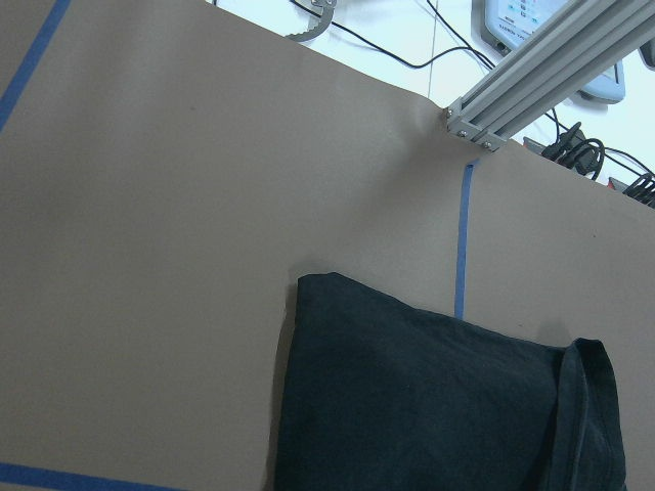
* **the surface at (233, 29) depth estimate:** 440 mm
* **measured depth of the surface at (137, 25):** 402 mm
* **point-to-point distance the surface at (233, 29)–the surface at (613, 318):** 495 mm
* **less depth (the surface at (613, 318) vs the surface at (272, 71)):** the surface at (272, 71)
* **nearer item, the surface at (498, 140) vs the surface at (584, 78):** the surface at (584, 78)
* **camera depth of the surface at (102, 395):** 307 mm
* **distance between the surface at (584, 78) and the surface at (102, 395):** 452 mm
